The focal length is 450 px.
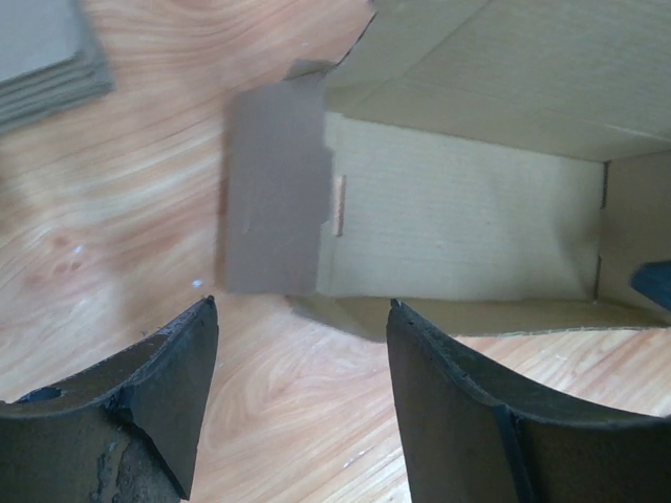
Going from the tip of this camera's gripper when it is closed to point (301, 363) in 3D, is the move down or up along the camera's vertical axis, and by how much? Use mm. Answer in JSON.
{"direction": "down", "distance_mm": 36}

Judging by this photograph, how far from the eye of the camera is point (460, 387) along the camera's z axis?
0.270ft

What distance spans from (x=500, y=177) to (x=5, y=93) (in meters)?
0.233

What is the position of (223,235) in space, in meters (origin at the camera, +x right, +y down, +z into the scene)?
(-0.051, -0.007, 0.204)

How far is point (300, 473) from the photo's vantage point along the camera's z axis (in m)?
0.220

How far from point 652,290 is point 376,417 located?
14.4cm

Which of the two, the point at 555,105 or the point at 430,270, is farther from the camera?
the point at 430,270

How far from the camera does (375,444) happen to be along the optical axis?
0.773 feet

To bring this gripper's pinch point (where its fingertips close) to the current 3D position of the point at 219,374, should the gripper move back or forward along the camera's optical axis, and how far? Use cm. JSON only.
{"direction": "forward", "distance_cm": 5.6}

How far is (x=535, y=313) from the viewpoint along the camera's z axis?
24.4 centimetres

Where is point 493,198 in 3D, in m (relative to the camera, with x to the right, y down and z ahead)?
(0.088, -0.029, 0.259)

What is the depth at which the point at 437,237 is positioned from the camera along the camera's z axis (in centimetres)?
24.6

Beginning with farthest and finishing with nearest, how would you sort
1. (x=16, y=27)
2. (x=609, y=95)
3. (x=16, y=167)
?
(x=609, y=95), (x=16, y=167), (x=16, y=27)

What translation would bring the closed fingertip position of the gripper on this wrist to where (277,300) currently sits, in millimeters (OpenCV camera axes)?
(-17, 4, 65)

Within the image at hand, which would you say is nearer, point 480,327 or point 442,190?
point 480,327

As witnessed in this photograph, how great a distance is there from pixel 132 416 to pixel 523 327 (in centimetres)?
19.0

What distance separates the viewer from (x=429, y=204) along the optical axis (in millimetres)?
244

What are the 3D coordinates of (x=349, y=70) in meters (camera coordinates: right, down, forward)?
(0.005, -0.065, 0.165)

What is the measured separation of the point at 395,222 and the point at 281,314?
7.6 cm

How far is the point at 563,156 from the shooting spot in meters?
0.275

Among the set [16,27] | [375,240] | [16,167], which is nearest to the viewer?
[16,27]

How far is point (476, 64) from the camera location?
0.166 m

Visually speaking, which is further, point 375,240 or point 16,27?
point 375,240

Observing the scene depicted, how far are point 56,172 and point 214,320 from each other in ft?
0.333

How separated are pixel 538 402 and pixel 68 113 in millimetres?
195

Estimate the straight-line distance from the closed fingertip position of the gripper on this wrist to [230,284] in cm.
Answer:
5.7

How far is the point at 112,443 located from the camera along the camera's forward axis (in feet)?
0.210
